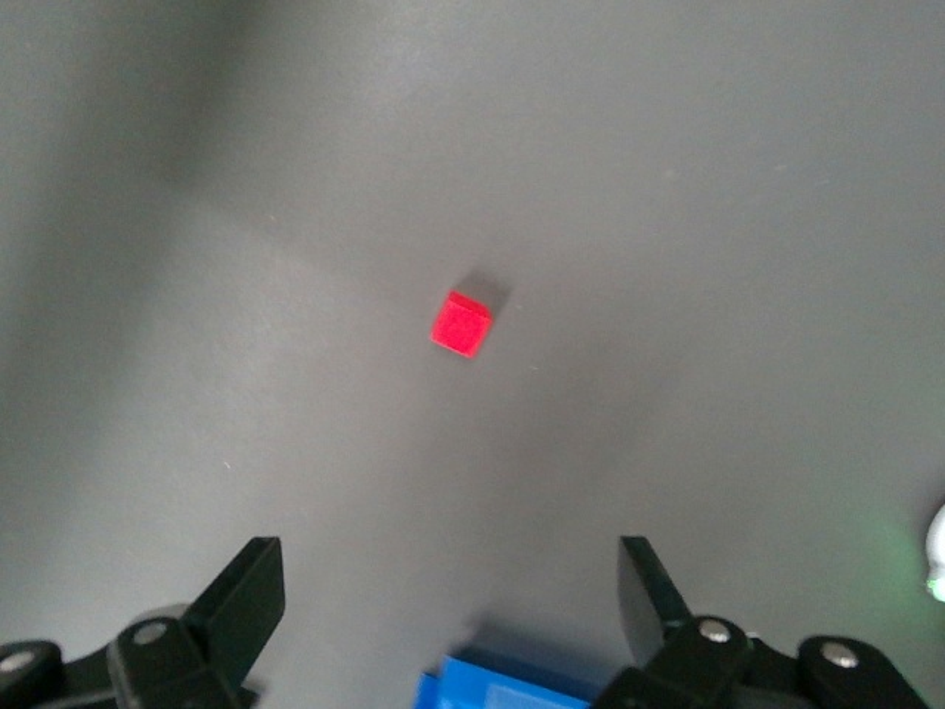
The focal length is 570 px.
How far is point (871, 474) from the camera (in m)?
0.543
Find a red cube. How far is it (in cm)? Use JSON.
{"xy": [461, 328], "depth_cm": 44.5}
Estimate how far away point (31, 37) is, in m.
0.393
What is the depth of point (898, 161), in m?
0.438
